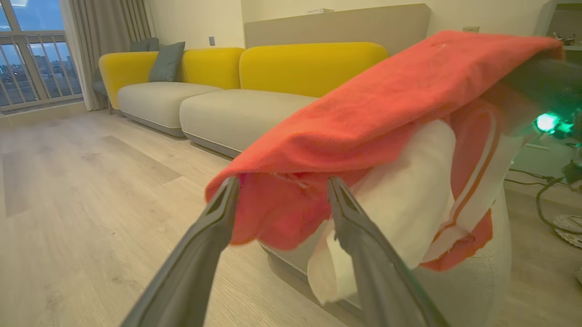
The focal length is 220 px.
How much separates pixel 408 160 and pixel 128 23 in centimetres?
413.7

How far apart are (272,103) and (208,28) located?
1.926m

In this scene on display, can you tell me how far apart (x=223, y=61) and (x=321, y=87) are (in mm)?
1051

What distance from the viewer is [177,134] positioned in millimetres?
1816

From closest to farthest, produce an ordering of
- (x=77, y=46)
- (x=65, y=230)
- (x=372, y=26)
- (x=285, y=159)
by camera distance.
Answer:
1. (x=285, y=159)
2. (x=65, y=230)
3. (x=372, y=26)
4. (x=77, y=46)

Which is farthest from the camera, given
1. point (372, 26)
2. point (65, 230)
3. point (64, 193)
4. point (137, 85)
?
point (137, 85)

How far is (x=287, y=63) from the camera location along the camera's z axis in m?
1.645

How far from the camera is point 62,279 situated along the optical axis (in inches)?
27.04

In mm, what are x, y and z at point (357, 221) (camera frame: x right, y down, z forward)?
(25, 23, 80)

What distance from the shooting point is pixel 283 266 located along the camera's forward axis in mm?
722

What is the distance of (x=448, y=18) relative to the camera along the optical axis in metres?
1.416

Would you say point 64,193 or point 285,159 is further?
point 64,193

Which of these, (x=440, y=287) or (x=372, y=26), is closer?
(x=440, y=287)

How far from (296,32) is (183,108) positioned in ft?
3.700

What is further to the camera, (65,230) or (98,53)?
(98,53)

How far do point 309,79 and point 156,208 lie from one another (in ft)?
4.011

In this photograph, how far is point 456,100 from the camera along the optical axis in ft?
0.440

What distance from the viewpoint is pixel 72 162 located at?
1.502m

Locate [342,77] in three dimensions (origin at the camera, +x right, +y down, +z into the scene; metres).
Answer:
(0.343, -0.513, 1.414)

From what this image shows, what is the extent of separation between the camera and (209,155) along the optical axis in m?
1.548

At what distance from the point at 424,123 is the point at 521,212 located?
4.170 feet

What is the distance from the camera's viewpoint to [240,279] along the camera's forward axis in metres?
0.690

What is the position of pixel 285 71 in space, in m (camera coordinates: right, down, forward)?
(-0.025, -0.651, 1.675)
